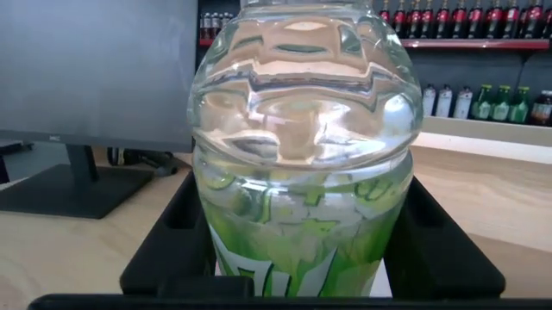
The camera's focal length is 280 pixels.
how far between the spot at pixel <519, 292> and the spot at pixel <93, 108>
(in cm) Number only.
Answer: 65.5
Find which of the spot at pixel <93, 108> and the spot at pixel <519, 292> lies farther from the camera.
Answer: spot at pixel <93, 108>
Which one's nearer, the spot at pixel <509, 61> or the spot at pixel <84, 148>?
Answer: spot at pixel <84, 148>
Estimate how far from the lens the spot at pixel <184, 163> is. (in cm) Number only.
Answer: 63.9
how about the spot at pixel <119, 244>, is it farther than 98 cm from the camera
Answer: no
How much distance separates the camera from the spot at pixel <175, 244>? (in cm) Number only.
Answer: 7.7
